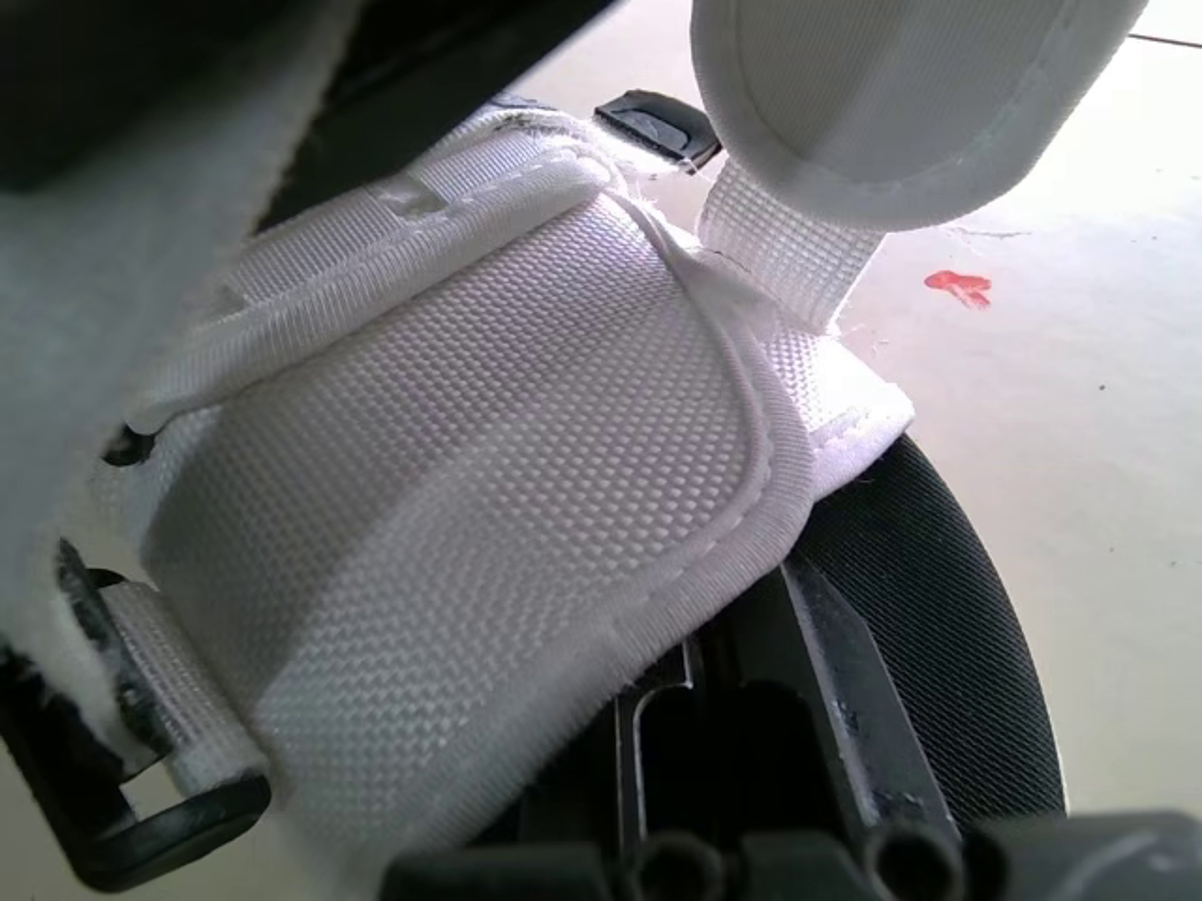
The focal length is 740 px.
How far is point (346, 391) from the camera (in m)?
0.073
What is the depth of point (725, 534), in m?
0.064
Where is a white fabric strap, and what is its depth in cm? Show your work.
Pixel: (808, 261)
Edges: (703, 211), (851, 285)
Size in the image = √((851 - 703)² + (285 - 211)²) = 165 px
Actual size ≈ 2.0 cm
Distance from the camera = focal length × actual size / size in the image = 740 × 2.0 / 165 = 9.0 cm
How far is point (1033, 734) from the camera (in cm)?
8.2
